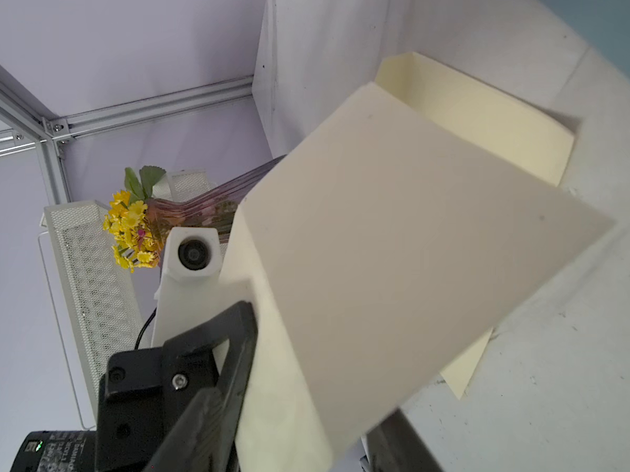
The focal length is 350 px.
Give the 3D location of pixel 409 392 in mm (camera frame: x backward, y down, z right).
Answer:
(-86, 33, 21)

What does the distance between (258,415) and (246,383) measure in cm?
1.2

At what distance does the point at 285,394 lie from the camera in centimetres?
11.2

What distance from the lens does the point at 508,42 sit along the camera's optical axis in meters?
0.160

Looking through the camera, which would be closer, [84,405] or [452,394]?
[452,394]

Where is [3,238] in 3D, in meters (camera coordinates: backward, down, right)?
(-0.570, 0.004, -0.538)

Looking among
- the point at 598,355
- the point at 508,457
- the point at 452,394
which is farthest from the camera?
the point at 452,394

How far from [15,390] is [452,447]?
66.6 cm

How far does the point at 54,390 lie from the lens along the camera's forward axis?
58.7cm

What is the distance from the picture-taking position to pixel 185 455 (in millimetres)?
72

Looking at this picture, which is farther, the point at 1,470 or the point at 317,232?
the point at 1,470

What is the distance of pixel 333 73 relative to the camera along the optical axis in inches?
12.85

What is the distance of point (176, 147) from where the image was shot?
26.20 inches

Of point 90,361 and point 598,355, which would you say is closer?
point 598,355

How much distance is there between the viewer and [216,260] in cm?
23.0

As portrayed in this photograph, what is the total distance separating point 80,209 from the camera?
1.636ft

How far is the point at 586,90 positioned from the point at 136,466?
240mm

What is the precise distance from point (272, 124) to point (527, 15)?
49.6 cm

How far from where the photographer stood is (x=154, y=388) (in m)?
0.176

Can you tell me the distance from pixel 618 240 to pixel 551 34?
81mm

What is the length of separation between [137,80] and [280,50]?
28.0 centimetres

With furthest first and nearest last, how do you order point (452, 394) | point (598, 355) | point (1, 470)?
point (1, 470) > point (452, 394) > point (598, 355)

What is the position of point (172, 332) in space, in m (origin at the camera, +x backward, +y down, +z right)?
(-0.219, 0.055, -0.089)
